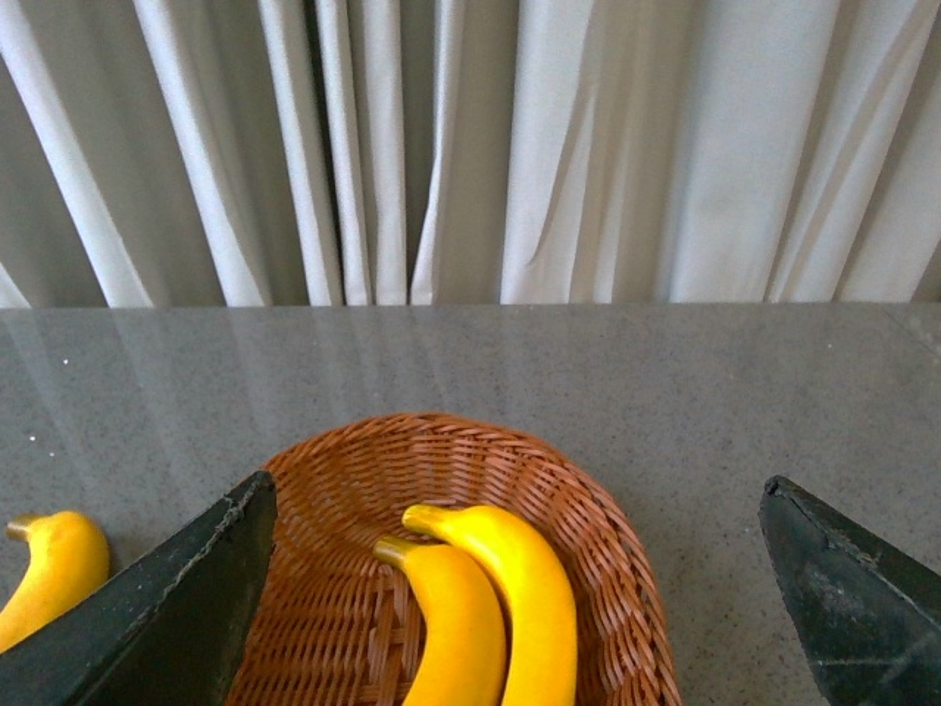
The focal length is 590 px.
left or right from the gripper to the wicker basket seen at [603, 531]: right
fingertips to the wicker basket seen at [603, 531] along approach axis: 147 millimetres
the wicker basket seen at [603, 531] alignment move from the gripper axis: right: 62 millimetres, down: 165 millimetres
